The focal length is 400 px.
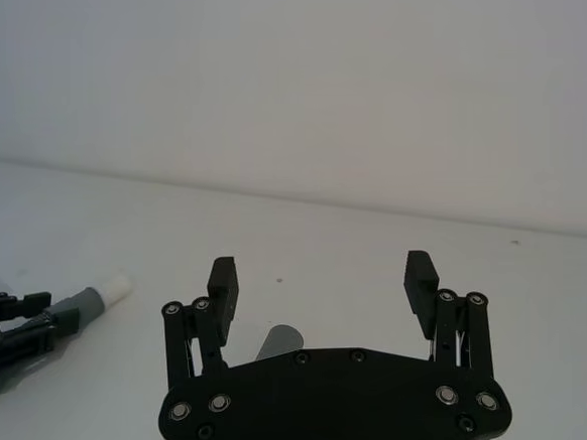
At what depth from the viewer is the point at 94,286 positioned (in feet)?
1.189

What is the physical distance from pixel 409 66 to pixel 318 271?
21.8 centimetres

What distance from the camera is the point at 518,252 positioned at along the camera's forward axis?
371 mm

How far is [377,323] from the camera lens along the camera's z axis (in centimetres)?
29.8

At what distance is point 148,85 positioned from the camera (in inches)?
19.74

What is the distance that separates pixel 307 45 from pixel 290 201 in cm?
18.9

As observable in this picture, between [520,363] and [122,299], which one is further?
[122,299]

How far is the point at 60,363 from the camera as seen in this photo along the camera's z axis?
286 mm

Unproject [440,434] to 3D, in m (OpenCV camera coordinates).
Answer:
(0.035, 0.052, 0.094)

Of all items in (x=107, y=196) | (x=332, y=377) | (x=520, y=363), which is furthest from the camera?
(x=107, y=196)

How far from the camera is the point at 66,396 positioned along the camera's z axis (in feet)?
0.853

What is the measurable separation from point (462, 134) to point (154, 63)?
0.366 m

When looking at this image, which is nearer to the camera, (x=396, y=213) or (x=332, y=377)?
(x=332, y=377)

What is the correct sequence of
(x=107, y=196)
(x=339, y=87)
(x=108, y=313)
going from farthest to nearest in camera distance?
(x=107, y=196)
(x=339, y=87)
(x=108, y=313)

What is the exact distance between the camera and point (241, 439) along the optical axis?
96 mm

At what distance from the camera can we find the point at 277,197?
525mm

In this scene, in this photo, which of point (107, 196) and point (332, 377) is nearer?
point (332, 377)

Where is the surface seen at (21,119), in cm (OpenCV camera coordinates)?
(-41.1, -15.3, 60.6)

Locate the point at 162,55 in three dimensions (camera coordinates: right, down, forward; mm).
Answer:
(-155, -196, 472)

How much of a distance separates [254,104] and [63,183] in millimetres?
314

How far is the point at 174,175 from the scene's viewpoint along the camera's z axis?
0.569 m

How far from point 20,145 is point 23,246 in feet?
0.922

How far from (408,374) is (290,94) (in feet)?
1.248
